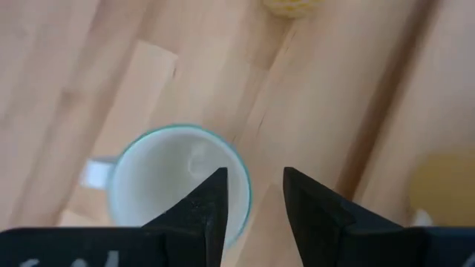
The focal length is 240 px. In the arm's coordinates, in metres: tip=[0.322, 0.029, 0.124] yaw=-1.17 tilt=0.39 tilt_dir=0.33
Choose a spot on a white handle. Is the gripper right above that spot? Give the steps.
White handle: pixel (98, 167)
Spot straight below the gripper: (241, 157)
Gap right in the picture ≈ -0.096 m
Gap up in the picture ≈ -0.002 m
Picture right, in the arm's axes = (cos(yaw), sin(yaw)) = (cos(-1.17), sin(-1.17)) = (0.390, -0.921)
Picture up, in the arm's axes = (-sin(yaw), cos(yaw)) = (0.921, 0.390)
Move = gap right · picture right + gap up · picture up = -0.096 · (0.390, -0.921) + (-0.002) · (0.921, 0.390) = (-0.039, 0.088) m
New position = tip + move = (0.322, 0.029) + (-0.039, 0.088) = (0.283, 0.117) m
Length of the move = √((-0.039)² + 0.088²) = 0.096 m
Lined up (within 0.02 m)? 0.096 ≥ 0.02, so no
